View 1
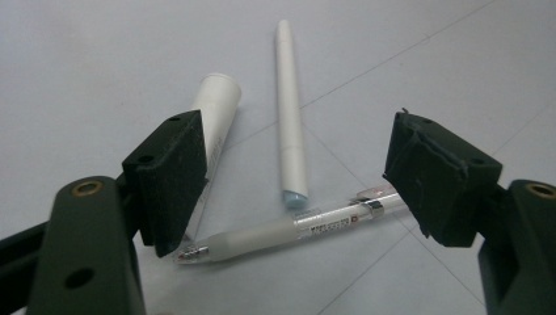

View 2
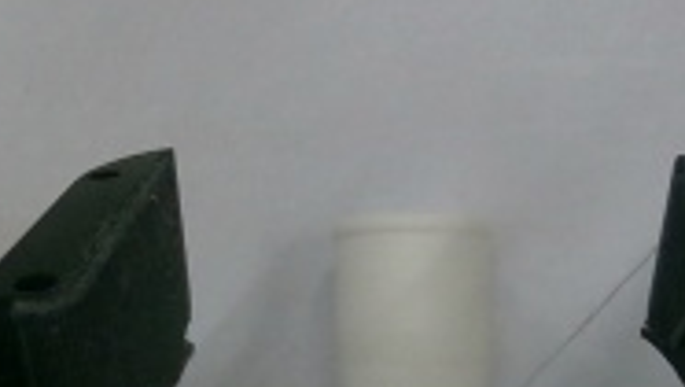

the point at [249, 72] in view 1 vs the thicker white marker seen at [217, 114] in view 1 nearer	the thicker white marker seen at [217, 114] in view 1
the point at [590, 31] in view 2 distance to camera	5.6 inches
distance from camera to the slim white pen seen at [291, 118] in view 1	6.5 inches
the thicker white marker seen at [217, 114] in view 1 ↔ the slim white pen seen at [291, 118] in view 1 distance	1.7 inches
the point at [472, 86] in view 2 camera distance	5.6 inches
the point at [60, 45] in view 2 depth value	5.9 inches
